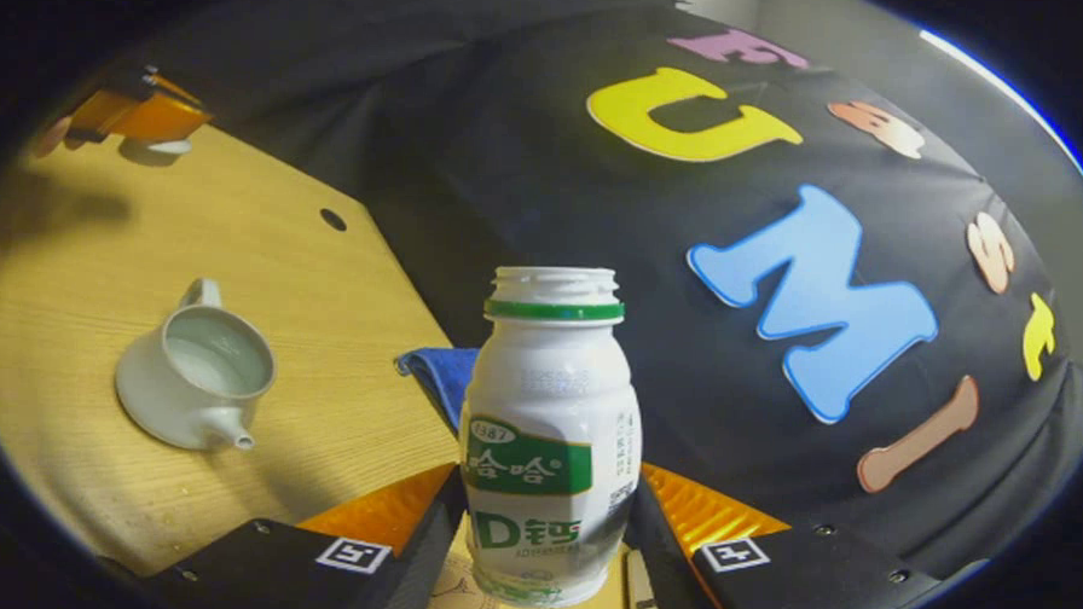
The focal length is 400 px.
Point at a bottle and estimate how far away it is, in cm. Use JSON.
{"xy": [548, 415], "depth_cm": 10.6}
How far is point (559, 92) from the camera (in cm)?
52.0
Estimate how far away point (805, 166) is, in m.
0.455
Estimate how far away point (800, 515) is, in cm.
41.1
